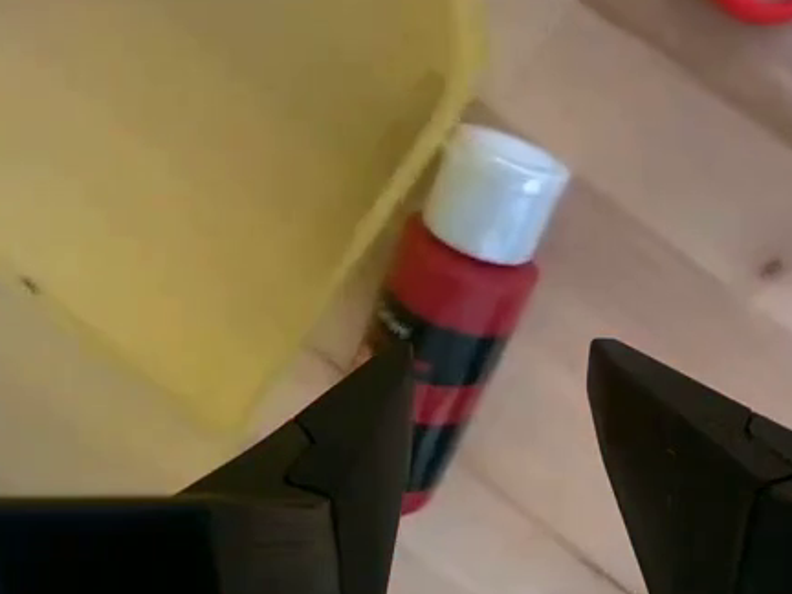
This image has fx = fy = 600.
Reading the photo right to left like a line of Arabic text, do you come to the red scissors after or before the photo's centre?

Before

The red scissors should sit in the middle of the final image. Adding canvas is not allowed, only trimming: which side, right or left?

Left

